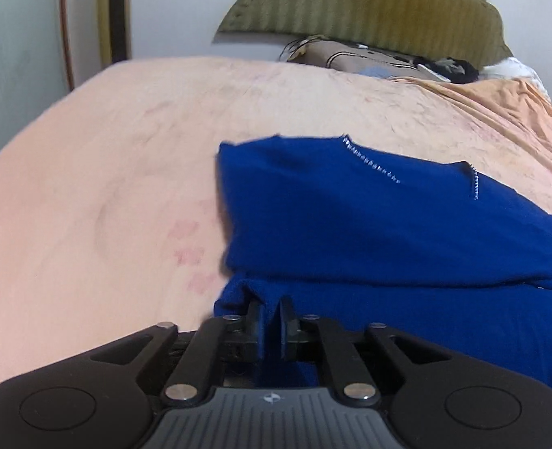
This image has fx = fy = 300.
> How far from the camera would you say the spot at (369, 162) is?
About 0.342 metres
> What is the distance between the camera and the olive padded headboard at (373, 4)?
About 1.171 metres
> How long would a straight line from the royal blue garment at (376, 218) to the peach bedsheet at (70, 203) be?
About 0.273 metres
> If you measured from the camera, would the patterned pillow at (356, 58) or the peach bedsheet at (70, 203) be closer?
The peach bedsheet
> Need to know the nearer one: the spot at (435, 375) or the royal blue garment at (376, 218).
The spot at (435, 375)
